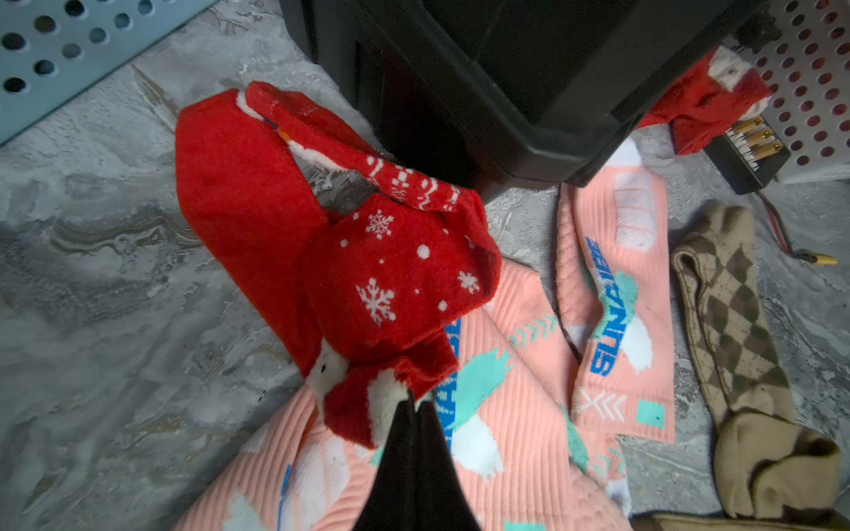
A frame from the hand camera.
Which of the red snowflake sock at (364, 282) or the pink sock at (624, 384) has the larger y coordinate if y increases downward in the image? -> The pink sock
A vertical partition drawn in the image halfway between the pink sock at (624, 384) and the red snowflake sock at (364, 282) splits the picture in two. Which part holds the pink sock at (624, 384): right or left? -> Right
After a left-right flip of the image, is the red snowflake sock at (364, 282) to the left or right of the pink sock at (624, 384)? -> Right
